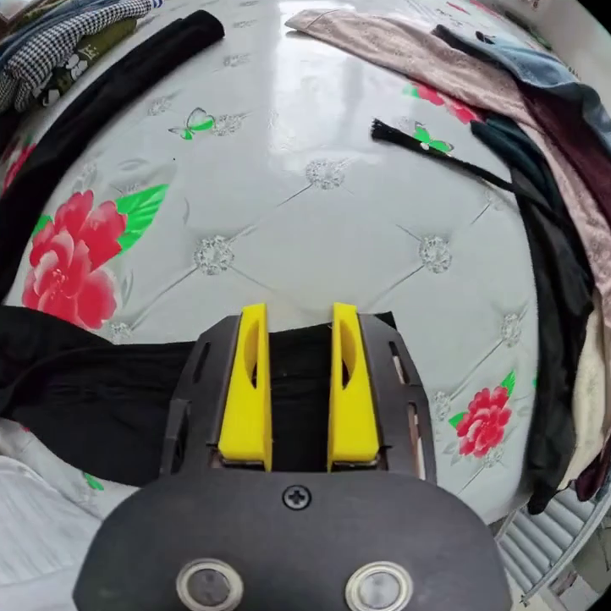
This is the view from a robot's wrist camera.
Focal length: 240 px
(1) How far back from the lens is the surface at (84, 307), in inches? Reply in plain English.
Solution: The distance between the lens and the surface at (84, 307) is 6.2 inches.
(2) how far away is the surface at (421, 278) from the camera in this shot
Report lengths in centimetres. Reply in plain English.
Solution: From where the picture was taken, the surface at (421, 278) is about 16.7 centimetres away.
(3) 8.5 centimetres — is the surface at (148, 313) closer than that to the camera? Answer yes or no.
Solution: No
